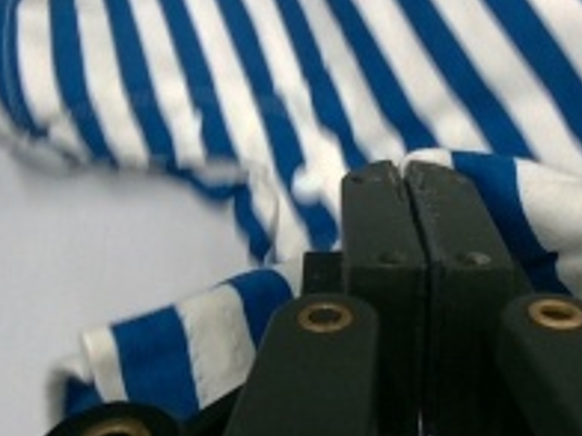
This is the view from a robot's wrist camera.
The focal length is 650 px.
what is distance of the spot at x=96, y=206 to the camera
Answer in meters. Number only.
0.214
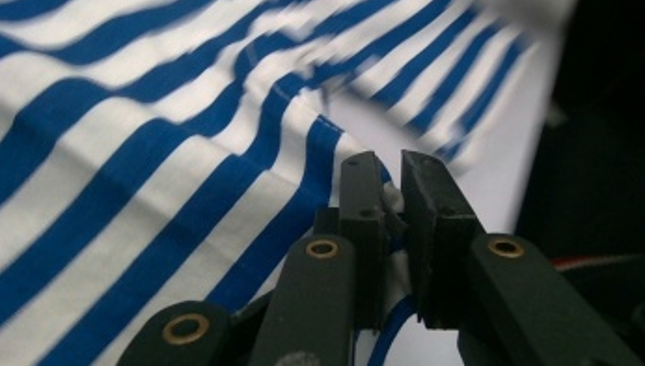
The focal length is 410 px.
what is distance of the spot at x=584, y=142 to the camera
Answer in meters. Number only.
0.240
